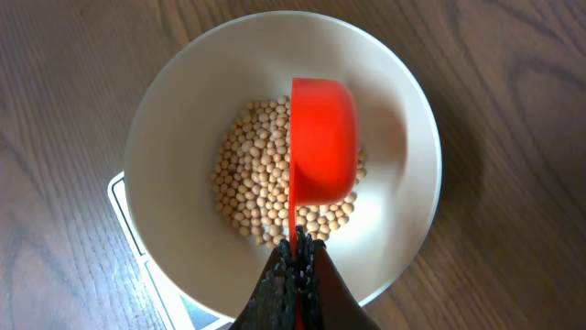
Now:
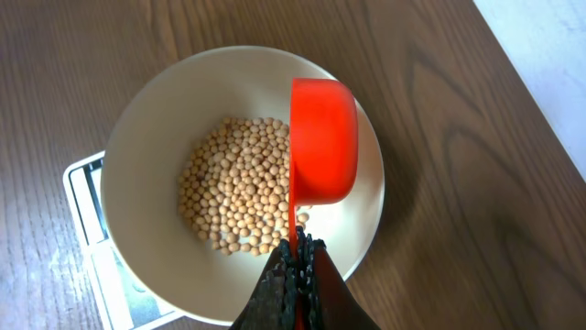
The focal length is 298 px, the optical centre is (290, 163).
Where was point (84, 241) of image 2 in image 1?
[136, 251]
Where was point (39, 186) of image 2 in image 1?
[91, 203]
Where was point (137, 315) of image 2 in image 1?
[197, 319]
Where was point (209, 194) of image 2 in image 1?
[244, 187]
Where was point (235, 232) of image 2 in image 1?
[278, 223]
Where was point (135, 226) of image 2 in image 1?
[171, 232]
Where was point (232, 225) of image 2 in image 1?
[273, 216]
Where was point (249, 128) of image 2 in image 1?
[275, 109]
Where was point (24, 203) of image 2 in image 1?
[81, 221]
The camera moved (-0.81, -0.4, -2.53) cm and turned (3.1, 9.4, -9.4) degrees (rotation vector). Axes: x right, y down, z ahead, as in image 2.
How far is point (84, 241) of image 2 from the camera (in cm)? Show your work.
Match in image 1: (136, 251)
Lens distortion: small
Corrected for the turn = (136, 251) rotated by (-3.1, -9.4, 9.4) degrees = (48, 246)
Shift in x = 48 − 84 = -36 px
Pixels from centre = 48 − 290 = -242 px
Depth = (focal length × move right − pixels from centre × move ahead) / shift = (298 × (-0.81) − (-242) × (-2.53)) / (-36) = (-241.38 − 612.26) / (-36) = -853.64 / (-36) = 23.7 cm
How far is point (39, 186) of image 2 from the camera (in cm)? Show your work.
Match in image 1: (91, 203)
Lens distortion: small
Corrected for the turn = (91, 203) rotated by (-3.1, -9.4, 9.4) degrees = (3, 184)
Shift in x = 3 − 39 = -36 px
Pixels from centre = 3 − 290 = -287 px
Depth = (focal length × move right − pixels from centre × move ahead) / shift = (298 × (-0.81) − (-287) × (-2.53)) / (-36) = (-241.38 − 726.11) / (-36) = -967.49 / (-36) = 26.9 cm
